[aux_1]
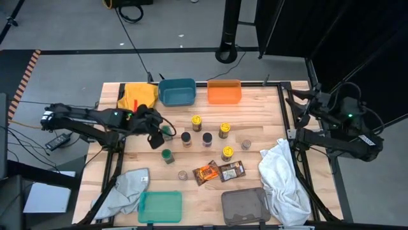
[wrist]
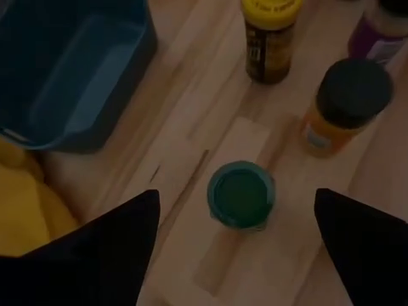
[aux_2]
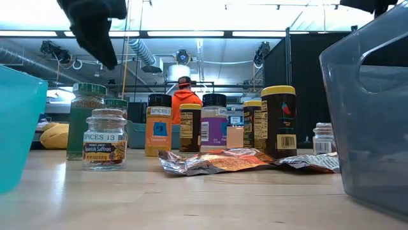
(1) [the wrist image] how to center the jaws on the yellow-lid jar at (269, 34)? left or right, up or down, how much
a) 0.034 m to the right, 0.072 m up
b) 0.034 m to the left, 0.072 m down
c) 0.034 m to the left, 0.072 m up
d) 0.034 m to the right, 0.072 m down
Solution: a) 0.034 m to the right, 0.072 m up
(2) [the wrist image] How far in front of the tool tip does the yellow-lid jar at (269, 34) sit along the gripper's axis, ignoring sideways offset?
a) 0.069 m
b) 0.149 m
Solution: b) 0.149 m
